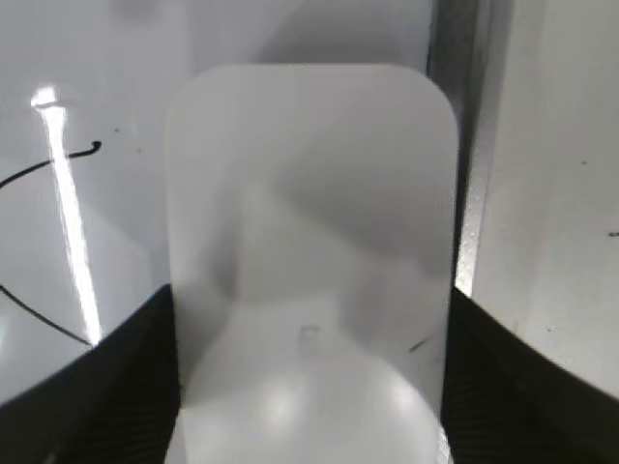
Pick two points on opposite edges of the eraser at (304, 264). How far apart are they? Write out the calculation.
True size ≈ 6.0 cm
Edge pixels: (171, 264), (450, 264)
Size in pixels = 450 - 171 = 279 px
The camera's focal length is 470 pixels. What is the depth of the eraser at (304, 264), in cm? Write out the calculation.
Depth = focal length · true size / size in pixels = 470 · 6.0 / 279 = 10.1 cm
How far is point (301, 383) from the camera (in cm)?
10.8
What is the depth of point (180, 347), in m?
0.11
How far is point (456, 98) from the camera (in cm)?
11.9
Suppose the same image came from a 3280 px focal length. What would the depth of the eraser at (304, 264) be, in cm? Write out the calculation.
Depth = focal length · true size / size in pixels = 3280 · 6.0 / 279 = 70.5 cm
